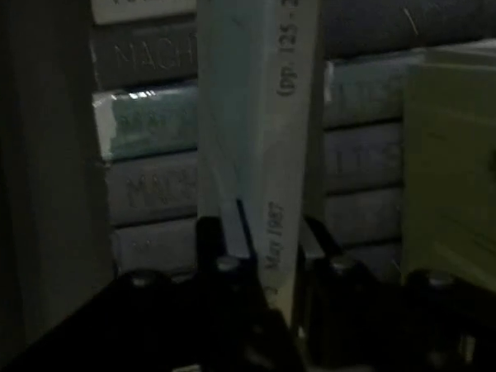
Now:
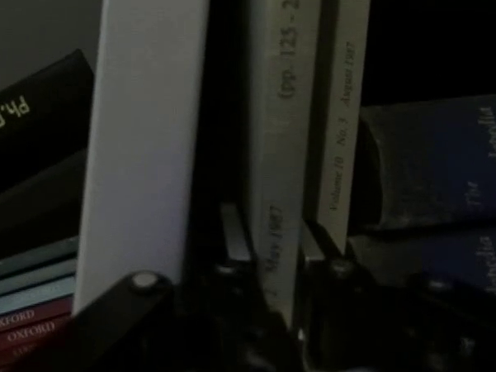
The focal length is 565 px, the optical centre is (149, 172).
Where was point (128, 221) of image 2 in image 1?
out of view
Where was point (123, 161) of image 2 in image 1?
out of view
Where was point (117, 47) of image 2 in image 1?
out of view
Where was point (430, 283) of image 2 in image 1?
on the gripper
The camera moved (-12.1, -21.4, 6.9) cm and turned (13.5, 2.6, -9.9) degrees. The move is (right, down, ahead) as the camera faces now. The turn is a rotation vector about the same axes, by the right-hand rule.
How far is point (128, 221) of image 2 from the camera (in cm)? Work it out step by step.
Same point in image 1: out of view, so can't triangulate
Depth by eye ≈ 12.9 cm
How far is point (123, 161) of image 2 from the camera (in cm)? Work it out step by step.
Same point in image 1: out of view, so can't triangulate
Depth by eye ≈ 12.9 cm
